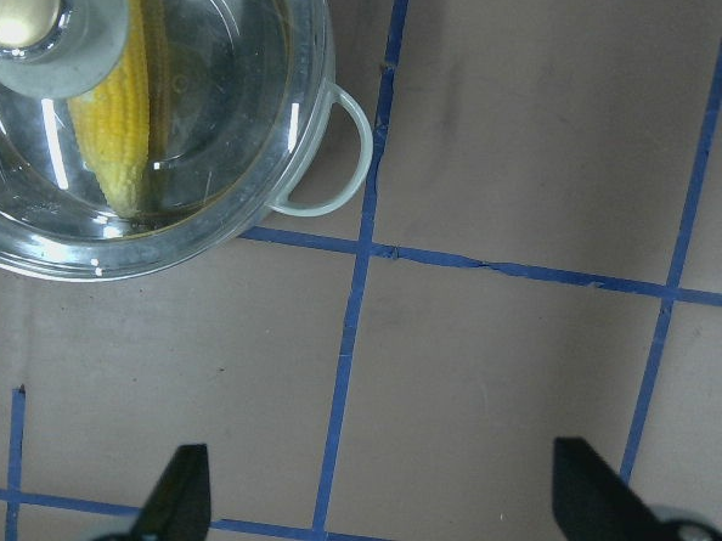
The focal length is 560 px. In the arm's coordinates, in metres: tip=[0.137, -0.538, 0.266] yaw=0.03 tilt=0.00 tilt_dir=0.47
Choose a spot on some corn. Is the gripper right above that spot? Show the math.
Corn: pixel (110, 116)
Where the gripper would land: (351, 294)
Gap right in the picture: about -0.136 m
Gap up in the picture: about 0.120 m
Picture right, in the arm's axes = (cos(yaw), sin(yaw)) = (cos(0.03), sin(0.03)) = (1.000, 0.030)
Picture up, in the arm's axes = (-sin(yaw), cos(yaw)) = (-0.030, 1.000)
Move = gap right * picture right + gap up * picture up = -0.136 * (1.000, 0.030) + 0.120 * (-0.030, 1.000) = (-0.140, 0.116) m
Goal = tip + move = (0.137, -0.538) + (-0.140, 0.116) = (-0.003, -0.422) m
Distance to move = sqrt((-0.140)^2 + 0.116^2) = 0.182 m
Lined up (within 0.02 m)? 0.182 >= 0.02, so no
